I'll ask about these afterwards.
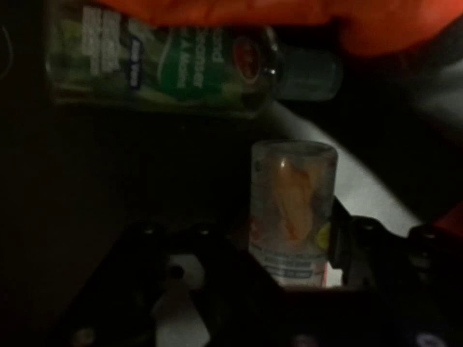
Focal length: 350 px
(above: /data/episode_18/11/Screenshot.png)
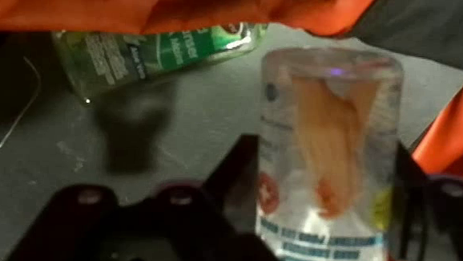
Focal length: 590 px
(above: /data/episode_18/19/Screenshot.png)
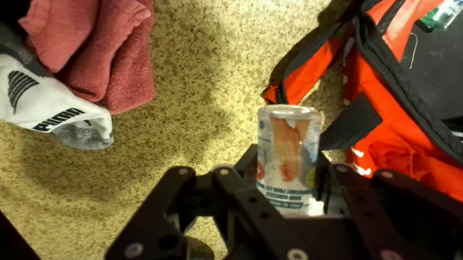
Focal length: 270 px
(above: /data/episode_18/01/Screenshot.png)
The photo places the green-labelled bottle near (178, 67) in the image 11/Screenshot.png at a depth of 13 centimetres.
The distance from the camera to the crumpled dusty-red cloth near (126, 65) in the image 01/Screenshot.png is 28 centimetres.
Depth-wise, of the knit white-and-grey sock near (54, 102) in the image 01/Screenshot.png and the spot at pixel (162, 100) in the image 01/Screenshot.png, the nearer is the knit white-and-grey sock near (54, 102) in the image 01/Screenshot.png.
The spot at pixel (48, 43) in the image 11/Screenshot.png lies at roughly 11 centimetres from the camera.
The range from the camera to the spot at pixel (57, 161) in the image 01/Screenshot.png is 36 centimetres.
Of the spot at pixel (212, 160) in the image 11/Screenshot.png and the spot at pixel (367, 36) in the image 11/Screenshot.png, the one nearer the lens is the spot at pixel (367, 36) in the image 11/Screenshot.png.
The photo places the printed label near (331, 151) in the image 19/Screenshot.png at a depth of 14 centimetres.
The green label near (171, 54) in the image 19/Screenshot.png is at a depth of 24 centimetres.
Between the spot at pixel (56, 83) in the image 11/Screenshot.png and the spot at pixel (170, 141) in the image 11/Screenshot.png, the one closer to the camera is the spot at pixel (56, 83) in the image 11/Screenshot.png.
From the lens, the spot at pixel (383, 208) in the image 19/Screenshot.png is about 14 centimetres away.
